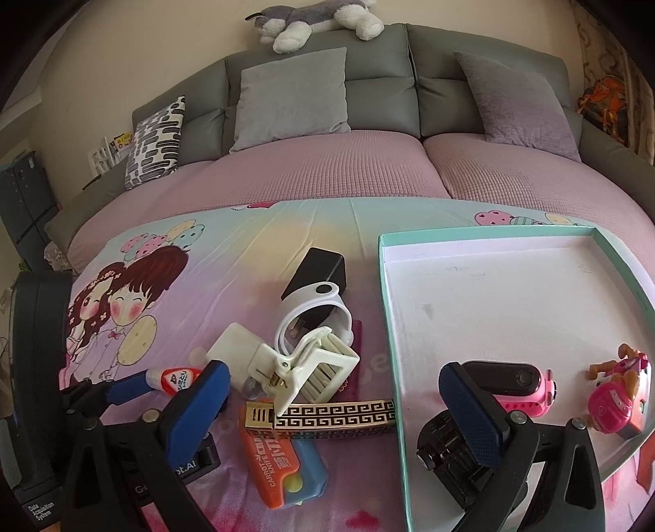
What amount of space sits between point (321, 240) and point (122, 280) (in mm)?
307

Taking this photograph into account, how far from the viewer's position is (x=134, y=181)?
0.822 m

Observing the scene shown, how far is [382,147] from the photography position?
0.514 meters

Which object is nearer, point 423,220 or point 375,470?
point 375,470

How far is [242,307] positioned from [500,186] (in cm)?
44.6

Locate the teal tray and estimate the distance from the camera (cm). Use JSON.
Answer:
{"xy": [507, 295], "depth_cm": 17.6}

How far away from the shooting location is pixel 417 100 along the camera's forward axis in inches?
26.48

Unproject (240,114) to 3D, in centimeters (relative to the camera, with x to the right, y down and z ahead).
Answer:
(-30.9, -59.3, 66.5)

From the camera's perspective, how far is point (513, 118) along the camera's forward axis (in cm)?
46.3

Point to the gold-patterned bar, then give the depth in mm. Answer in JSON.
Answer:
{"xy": [328, 414], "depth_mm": 118}

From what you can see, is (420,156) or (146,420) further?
(420,156)

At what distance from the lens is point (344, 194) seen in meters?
0.388

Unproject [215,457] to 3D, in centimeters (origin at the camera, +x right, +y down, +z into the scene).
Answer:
(-5.7, 8.2, 9.3)

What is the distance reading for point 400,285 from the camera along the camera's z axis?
206 mm

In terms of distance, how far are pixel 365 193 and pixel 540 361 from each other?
1.111 feet

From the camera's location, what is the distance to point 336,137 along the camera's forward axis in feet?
2.009

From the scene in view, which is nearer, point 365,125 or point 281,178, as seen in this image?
point 281,178

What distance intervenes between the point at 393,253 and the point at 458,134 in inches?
28.35

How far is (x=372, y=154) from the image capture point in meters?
0.474
